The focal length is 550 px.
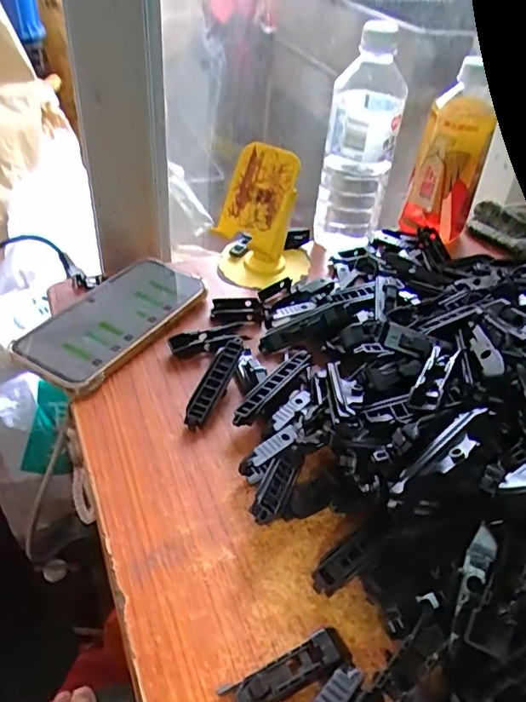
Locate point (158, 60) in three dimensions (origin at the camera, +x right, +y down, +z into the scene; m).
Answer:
(-0.098, -0.271, 0.517)

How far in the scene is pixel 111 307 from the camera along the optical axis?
483 millimetres

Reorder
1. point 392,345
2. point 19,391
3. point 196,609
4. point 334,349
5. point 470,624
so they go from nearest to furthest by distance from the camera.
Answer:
point 470,624
point 196,609
point 392,345
point 334,349
point 19,391

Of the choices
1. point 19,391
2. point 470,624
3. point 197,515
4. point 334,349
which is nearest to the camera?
point 470,624

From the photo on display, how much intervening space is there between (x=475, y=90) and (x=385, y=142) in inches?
4.80

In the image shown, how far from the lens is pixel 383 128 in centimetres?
51.4

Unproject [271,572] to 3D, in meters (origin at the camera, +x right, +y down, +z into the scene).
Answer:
(0.005, 0.128, 0.319)

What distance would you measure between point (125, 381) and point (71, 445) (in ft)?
0.22

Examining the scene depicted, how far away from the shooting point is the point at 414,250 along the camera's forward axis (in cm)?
58.2

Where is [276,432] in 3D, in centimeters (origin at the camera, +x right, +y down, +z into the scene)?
(0.9, 5.5, 37.3)

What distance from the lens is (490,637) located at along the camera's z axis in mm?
252

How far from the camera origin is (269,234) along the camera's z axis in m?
0.51

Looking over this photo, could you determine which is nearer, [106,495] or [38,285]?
[106,495]

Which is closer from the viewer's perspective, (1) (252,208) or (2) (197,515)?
(2) (197,515)

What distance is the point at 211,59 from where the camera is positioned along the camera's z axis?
53.5 cm

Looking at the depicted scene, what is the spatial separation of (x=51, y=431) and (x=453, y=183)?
0.50m

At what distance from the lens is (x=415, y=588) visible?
0.29 metres

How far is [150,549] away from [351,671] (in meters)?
0.13

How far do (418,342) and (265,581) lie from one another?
7.42 inches

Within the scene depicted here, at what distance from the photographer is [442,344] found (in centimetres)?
38.2

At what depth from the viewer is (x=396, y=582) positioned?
0.965 feet

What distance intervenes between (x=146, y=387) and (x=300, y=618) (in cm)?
20.6

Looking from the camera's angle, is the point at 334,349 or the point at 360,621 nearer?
the point at 360,621
